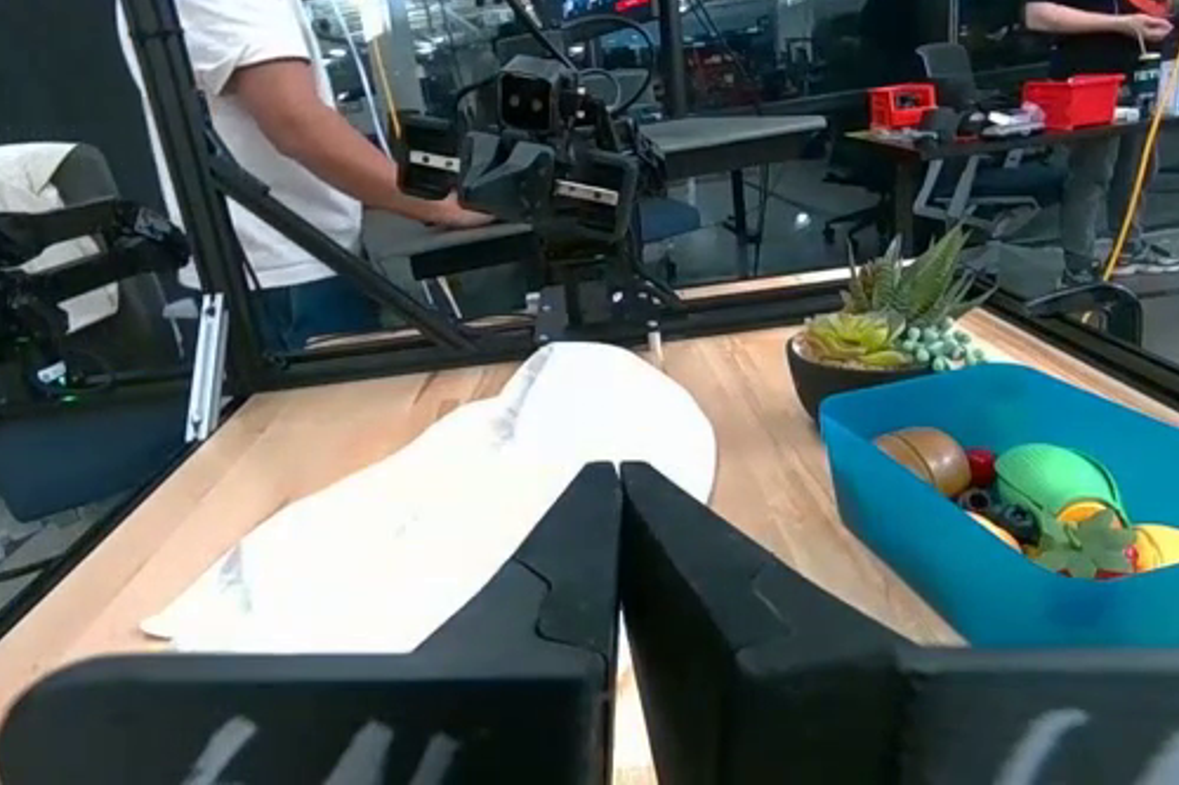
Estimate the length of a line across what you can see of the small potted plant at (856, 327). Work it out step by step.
Real size ≈ 13.0 cm
Edges: (788, 350), (972, 289)
Size in the image = √((972 − 788)² + (350 − 289)²) = 194 px
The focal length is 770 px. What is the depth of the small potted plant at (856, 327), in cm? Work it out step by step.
Distance from the camera = focal length × real size / size in the image = 770 × 13.0 / 194 = 51.6 cm
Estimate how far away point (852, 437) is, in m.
0.39
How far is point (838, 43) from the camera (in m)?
3.50
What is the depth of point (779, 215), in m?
4.02
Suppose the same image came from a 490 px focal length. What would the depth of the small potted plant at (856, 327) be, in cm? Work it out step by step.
Distance from the camera = focal length × real size / size in the image = 490 × 13.0 / 194 = 32.8 cm
